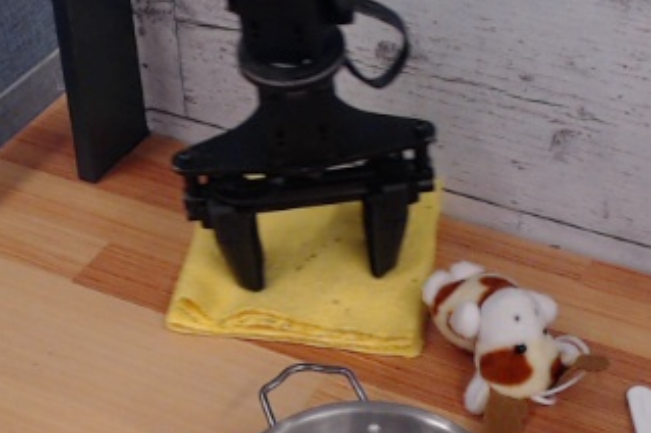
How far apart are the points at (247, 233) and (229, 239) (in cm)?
0.8
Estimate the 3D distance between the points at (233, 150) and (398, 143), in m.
0.07
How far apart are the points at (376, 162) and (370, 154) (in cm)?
2.2
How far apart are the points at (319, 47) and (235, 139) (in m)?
0.07
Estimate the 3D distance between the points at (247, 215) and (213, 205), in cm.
1.4
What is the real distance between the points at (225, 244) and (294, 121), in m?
0.07
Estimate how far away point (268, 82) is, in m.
0.45
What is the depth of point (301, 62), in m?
0.45
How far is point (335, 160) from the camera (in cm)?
48.3
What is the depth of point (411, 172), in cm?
50.0
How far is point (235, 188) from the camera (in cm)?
50.0
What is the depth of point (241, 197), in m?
0.50
